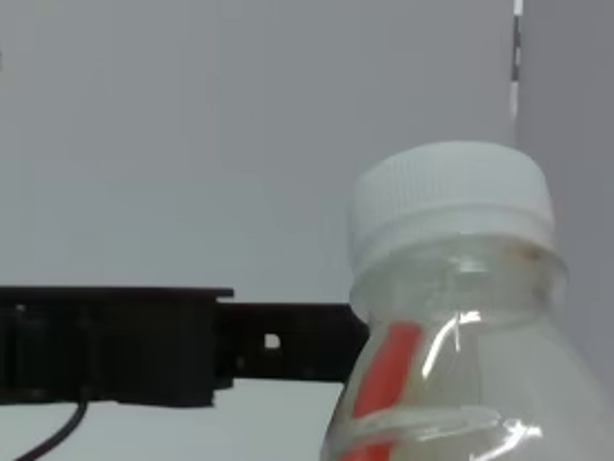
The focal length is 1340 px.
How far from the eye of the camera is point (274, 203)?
861 mm

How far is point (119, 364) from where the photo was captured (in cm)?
28.9

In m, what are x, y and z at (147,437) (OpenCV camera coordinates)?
(-0.089, 0.116, 0.749)

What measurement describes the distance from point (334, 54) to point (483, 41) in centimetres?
10.1

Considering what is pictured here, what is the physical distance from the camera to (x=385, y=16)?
0.855m

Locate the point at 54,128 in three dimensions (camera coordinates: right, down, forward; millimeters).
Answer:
(-152, -62, 803)

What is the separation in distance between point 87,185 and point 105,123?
0.040 meters

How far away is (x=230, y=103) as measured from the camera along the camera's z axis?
835 millimetres

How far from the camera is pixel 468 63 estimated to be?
0.881 metres

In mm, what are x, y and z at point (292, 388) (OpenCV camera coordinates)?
(-9, 99, 839)

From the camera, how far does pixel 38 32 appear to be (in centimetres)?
78.7

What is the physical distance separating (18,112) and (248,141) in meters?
0.145

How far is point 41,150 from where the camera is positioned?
803 millimetres

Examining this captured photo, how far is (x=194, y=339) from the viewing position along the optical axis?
11.27 inches

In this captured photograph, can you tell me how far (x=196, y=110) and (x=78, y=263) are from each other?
120 mm

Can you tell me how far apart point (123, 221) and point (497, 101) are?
0.257 metres

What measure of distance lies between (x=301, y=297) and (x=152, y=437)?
6.79 inches

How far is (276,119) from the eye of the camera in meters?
0.848
